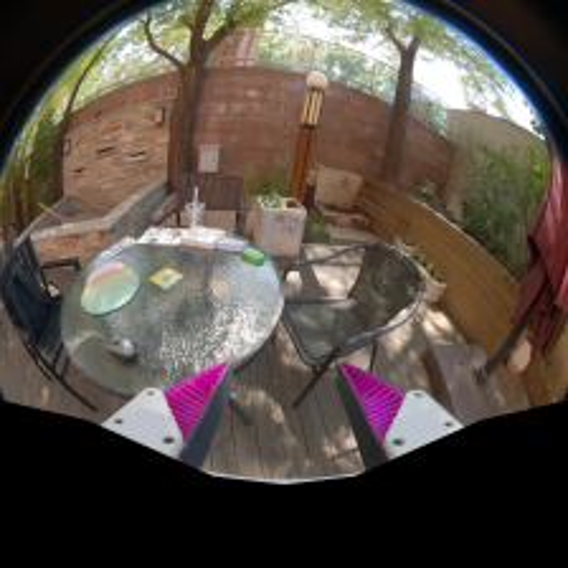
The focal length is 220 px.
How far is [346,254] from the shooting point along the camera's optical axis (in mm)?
2568

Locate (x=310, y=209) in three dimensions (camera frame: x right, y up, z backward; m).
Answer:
(0.433, 1.220, -3.507)

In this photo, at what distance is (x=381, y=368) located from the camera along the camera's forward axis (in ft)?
4.37

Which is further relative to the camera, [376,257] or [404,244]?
[404,244]

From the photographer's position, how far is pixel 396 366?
135.8cm

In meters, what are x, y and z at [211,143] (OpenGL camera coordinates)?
(-1.160, 2.236, -2.889)

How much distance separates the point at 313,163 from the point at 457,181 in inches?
137.40

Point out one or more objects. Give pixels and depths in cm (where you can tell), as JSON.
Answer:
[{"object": "pale green plate", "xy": [110, 287], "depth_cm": 53.9}, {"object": "round glass table", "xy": [204, 318]}, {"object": "brick wall", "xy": [242, 115], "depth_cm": 268.4}, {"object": "bottle", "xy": [193, 214], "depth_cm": 86.1}, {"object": "white planter", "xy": [275, 224], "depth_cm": 205.7}]

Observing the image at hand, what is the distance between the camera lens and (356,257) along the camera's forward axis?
255.5cm

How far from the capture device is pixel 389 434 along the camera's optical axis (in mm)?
63

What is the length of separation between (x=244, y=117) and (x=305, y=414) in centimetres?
377.2

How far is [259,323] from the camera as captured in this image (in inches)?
21.98

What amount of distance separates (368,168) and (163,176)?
358.2 cm

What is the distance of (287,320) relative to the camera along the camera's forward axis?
3.358 feet

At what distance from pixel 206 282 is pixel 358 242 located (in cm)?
269.5

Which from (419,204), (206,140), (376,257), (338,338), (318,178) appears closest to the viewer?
(338,338)

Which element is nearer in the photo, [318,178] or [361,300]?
[361,300]

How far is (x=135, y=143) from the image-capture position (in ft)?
7.66
